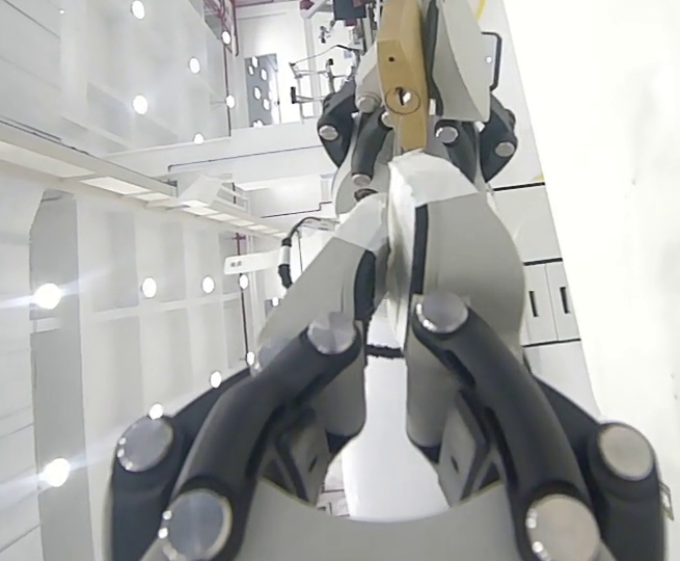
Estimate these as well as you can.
<question>closer one? the surface at (x=497, y=319) / the surface at (x=646, y=322)</question>
<answer>Of the surface at (x=497, y=319) and the surface at (x=646, y=322), the shallower in depth is the surface at (x=497, y=319).</answer>
<question>closer one? the surface at (x=608, y=318) / the surface at (x=422, y=304)</question>
<answer>Of the surface at (x=608, y=318) and the surface at (x=422, y=304), the shallower in depth is the surface at (x=422, y=304).</answer>
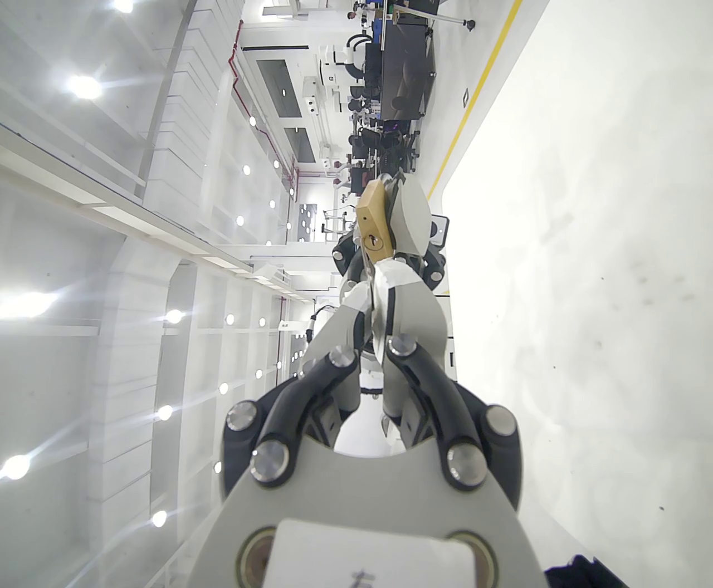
<question>closer one? the surface at (x=415, y=28) / the surface at (x=506, y=559)</question>
<answer>Of the surface at (x=415, y=28) and the surface at (x=506, y=559), the shallower in depth is the surface at (x=506, y=559).</answer>
<question>closer one? the surface at (x=126, y=258) / the surface at (x=625, y=415)</question>
<answer>Of the surface at (x=126, y=258) and the surface at (x=625, y=415), the shallower in depth is the surface at (x=625, y=415).</answer>
